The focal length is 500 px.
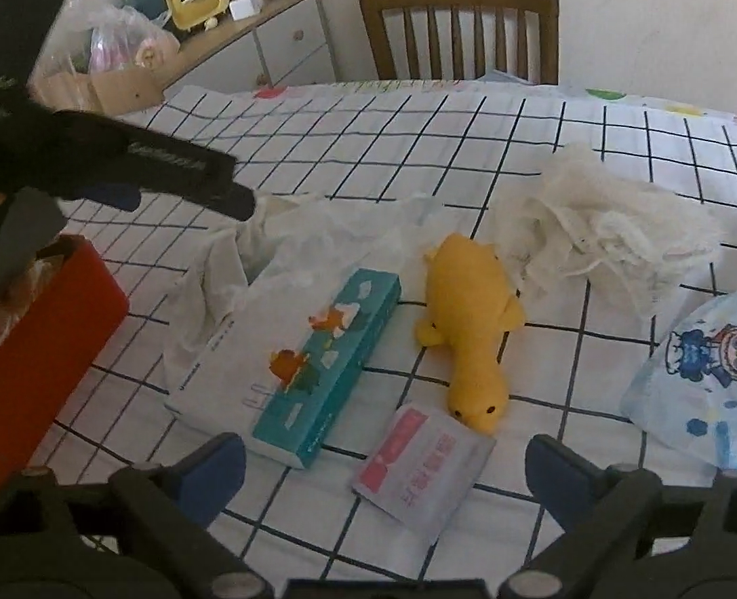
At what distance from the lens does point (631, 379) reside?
217mm

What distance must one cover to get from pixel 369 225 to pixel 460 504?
0.202 metres

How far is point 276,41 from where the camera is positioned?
3.126 feet

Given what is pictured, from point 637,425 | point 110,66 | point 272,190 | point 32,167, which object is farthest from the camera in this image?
point 110,66

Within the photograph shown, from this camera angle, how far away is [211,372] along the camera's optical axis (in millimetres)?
248

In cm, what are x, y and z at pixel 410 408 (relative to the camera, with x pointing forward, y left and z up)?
(21.8, -1.8, -4.8)

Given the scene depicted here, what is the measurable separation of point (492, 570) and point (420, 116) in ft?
1.278

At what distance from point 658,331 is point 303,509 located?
197 millimetres

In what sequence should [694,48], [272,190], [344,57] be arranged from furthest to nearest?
[344,57]
[694,48]
[272,190]

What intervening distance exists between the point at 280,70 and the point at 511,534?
1017 mm

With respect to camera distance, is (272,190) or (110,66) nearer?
(272,190)

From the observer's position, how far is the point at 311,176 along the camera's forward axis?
0.409 m

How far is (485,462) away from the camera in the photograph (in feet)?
0.626

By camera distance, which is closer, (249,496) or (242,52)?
(249,496)

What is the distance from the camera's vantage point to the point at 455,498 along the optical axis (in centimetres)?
18.5

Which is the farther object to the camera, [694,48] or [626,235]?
[694,48]

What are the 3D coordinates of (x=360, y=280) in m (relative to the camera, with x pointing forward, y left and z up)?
(0.273, 0.004, 0.010)

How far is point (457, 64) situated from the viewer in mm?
1045

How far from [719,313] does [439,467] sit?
6.48 inches

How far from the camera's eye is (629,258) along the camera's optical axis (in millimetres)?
239

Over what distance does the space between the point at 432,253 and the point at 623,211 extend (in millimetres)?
105

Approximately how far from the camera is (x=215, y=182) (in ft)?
0.698

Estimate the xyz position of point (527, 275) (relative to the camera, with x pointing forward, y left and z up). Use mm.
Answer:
(266, -87, 13)
